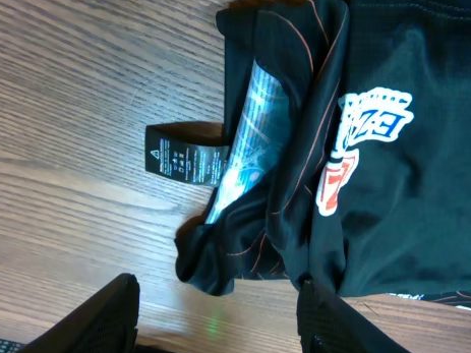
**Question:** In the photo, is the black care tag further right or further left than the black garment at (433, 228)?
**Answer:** Left

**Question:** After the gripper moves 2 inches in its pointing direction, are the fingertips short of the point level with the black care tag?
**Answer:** Yes

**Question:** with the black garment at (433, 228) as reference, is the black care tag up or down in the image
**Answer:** Up

